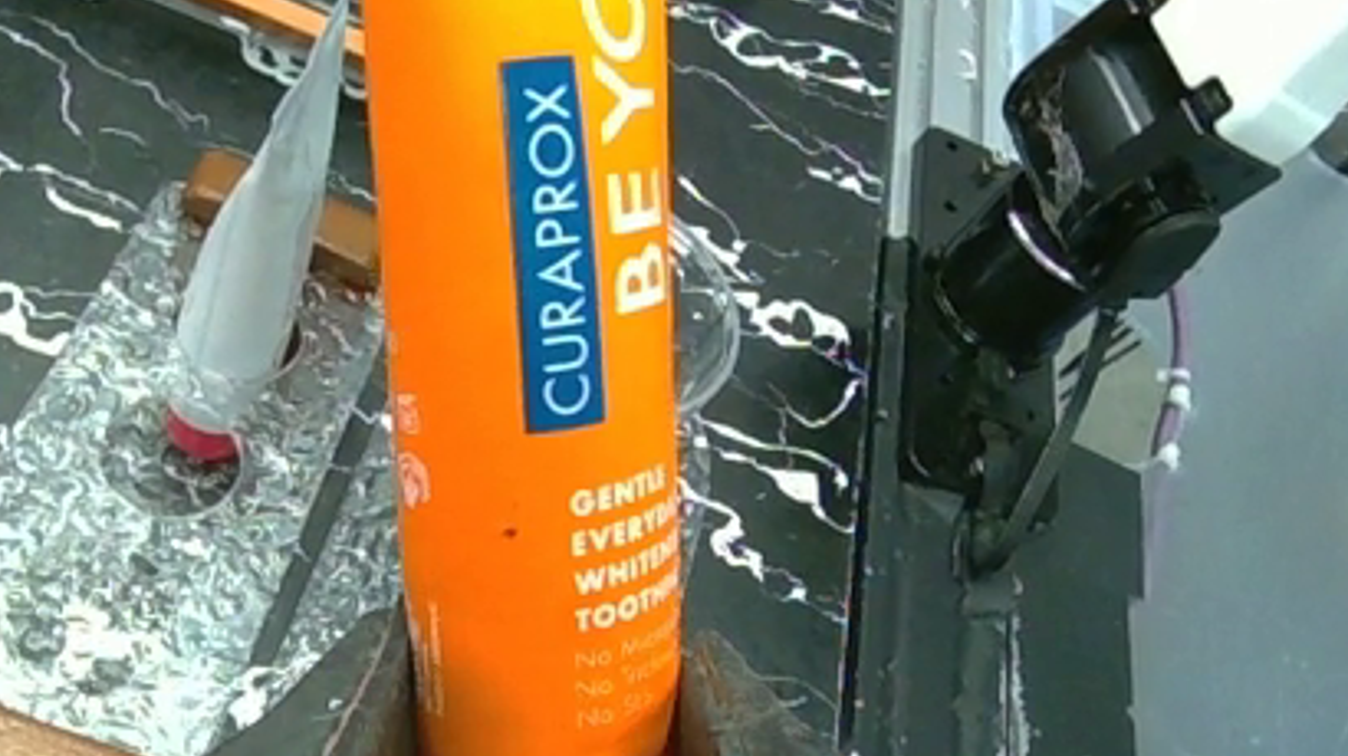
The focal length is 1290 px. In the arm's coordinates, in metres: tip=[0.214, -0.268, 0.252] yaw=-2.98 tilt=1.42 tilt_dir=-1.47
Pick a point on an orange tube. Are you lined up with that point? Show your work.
Orange tube: at (524, 294)
Spot straight below the gripper: (548, 661)
Offset right in the image ≈ -0.019 m
Offset up in the image ≈ 0.012 m
Image right, in the arm's axes = (cos(yaw), sin(yaw)) = (cos(-2.98), sin(-2.98)) = (-0.987, -0.161)
Image up, in the arm's axes = (-sin(yaw), cos(yaw)) = (0.161, -0.987)
Move = offset right · image right + offset up · image up = -0.019 · (-0.987, -0.161) + 0.012 · (0.161, -0.987) = (0.021, -0.009) m
Goal = tip + move = (0.214, -0.268) + (0.021, -0.009) = (0.235, -0.277) m
Length of the move = √(0.021² + (-0.009)²) = 0.023 m
Lined up (within 0.02 m)? 0.023 ≥ 0.02, so no
